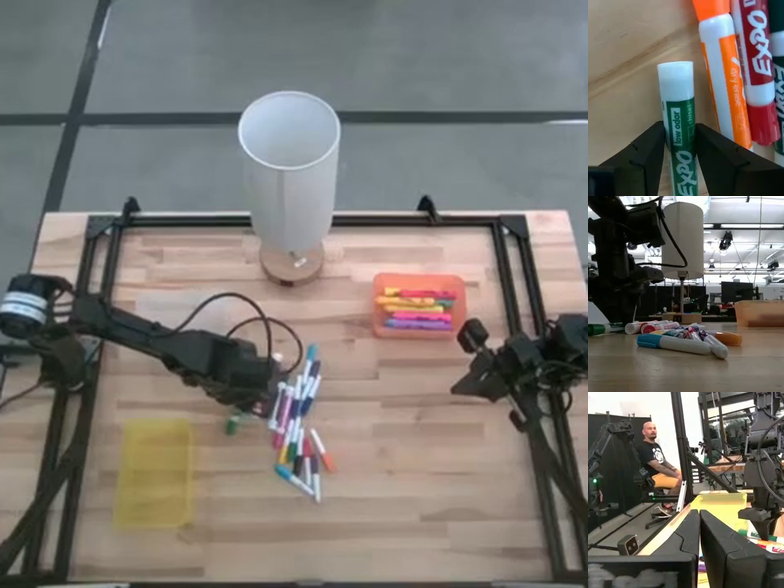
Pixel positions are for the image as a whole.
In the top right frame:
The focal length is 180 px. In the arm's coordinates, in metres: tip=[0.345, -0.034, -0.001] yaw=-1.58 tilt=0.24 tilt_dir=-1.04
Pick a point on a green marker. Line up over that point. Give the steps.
Green marker: at (679, 130)
Where the gripper would land: (677, 130)
Error right in the picture ~ -0.004 m
Error up in the picture ~ 0.007 m
Picture right, in the arm's axes = (cos(yaw), sin(yaw)) = (cos(-1.58), sin(-1.58)) = (-0.009, -1.000)
Picture up, in the arm's axes = (-sin(yaw), cos(yaw)) = (1.000, -0.009)
Move = error right * picture right + error up * picture up = -0.004 * (-0.009, -1.000) + 0.007 * (1.000, -0.009) = (0.007, 0.004) m
Goal = tip + move = (0.345, -0.034) + (0.007, 0.004) = (0.352, -0.030) m
Length of the move = sqrt(0.007**2 + 0.004**2) = 0.008 m
Lined up to begin with (within 0.02 m)? 0.008 < 0.02, so yes
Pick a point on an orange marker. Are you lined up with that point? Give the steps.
Orange marker: at (724, 81)
Where the gripper would land: (677, 130)
Error right in the picture ~ 0.017 m
Error up in the picture ~ 0.032 m
Picture right, in the arm's axes = (cos(yaw), sin(yaw)) = (cos(-1.58), sin(-1.58)) = (-0.009, -1.000)
Picture up, in the arm's axes = (-sin(yaw), cos(yaw)) = (1.000, -0.009)
Move = error right * picture right + error up * picture up = 0.017 * (-0.009, -1.000) + 0.032 * (1.000, -0.009) = (0.032, -0.017) m
Goal = tip + move = (0.345, -0.034) + (0.032, -0.017) = (0.377, -0.051) m
Length of the move = sqrt(0.032**2 + (-0.017)**2) = 0.036 m
Lined up (within 0.02 m)? 0.036 >= 0.02, so no
